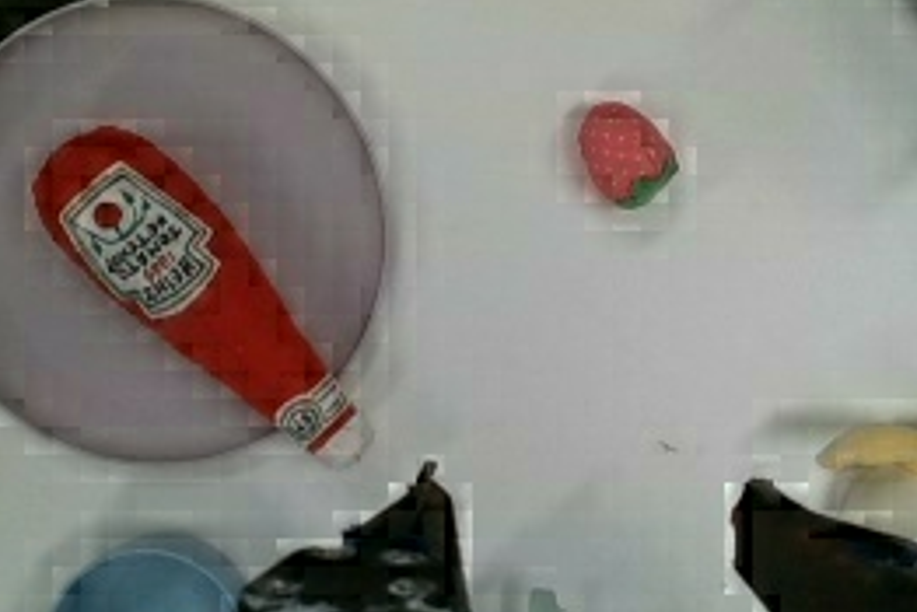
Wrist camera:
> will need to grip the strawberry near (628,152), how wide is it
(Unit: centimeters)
5.9
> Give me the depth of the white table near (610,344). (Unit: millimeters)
594
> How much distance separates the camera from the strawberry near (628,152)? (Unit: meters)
0.578
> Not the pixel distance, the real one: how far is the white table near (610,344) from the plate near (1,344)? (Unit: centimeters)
32.5
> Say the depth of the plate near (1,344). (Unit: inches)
22.1
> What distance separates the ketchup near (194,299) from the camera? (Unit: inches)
20.7
